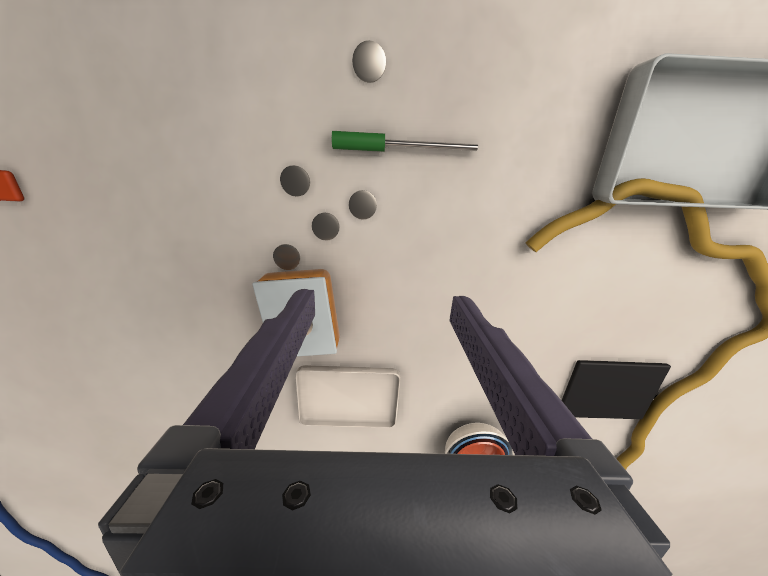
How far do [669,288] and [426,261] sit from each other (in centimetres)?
30.4

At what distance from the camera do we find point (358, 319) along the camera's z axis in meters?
0.355

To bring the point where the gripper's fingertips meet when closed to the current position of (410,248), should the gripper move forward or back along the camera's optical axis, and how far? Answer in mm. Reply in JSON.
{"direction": "forward", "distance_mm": 152}

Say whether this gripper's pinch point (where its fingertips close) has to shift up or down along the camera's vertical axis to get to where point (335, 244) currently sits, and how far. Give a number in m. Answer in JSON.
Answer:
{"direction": "up", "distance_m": 0.060}

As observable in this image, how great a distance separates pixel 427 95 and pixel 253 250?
0.240 metres

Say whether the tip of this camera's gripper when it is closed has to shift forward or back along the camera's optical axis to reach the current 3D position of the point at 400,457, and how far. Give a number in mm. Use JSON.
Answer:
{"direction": "back", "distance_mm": 111}

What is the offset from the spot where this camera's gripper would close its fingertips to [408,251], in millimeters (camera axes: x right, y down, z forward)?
(28, -52, 154)

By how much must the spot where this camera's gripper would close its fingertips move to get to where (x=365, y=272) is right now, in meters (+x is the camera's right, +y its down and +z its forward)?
(-0.022, -0.029, 0.163)

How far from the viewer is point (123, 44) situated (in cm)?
24.5

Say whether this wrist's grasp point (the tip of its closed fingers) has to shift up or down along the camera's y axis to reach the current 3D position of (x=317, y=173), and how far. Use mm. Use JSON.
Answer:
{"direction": "up", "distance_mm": 128}

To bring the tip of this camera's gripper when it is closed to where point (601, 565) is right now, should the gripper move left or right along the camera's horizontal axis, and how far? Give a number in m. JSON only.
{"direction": "right", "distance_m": 0.033}

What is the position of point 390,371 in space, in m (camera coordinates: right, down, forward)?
(0.009, 0.112, 0.376)

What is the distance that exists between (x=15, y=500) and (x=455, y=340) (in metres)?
0.790

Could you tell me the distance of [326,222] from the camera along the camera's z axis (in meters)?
0.304

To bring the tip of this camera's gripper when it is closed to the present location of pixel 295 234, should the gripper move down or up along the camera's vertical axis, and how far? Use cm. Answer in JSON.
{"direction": "up", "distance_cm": 7.0}

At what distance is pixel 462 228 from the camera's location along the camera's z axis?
312 mm

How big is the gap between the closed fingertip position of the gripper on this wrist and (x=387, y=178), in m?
0.175

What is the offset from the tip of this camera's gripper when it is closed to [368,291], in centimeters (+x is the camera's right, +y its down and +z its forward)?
(-1.9, -0.6, 17.2)

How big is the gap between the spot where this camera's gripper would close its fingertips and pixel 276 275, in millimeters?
189

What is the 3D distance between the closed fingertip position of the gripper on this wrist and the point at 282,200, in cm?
19.7
